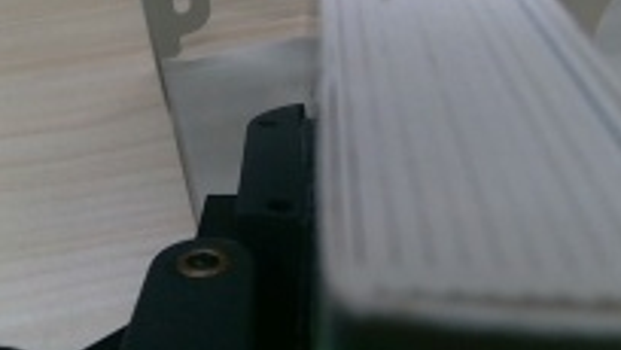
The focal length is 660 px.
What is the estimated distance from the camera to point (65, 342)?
0.642 ft

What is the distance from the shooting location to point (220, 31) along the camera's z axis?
277mm

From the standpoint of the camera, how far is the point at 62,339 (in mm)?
196

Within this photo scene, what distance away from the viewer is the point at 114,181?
9.08 inches

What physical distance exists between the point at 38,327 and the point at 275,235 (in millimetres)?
133

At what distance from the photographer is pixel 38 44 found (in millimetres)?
269

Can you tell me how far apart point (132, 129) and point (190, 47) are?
0.048 metres

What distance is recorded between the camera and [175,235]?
219 mm

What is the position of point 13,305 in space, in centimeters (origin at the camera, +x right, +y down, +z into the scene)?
(-9.0, 4.0, 20.2)

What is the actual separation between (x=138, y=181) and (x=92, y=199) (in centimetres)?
1.6

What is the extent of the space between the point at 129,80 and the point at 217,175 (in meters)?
0.060

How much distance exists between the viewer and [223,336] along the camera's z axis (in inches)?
2.89

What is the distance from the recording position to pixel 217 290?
0.081m

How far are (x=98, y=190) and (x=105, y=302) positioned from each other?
43 millimetres

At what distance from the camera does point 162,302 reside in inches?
3.09

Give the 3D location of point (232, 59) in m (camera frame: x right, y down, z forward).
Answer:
(-0.032, -0.048, 0.268)

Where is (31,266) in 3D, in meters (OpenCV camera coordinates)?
(-0.088, 0.029, 0.210)
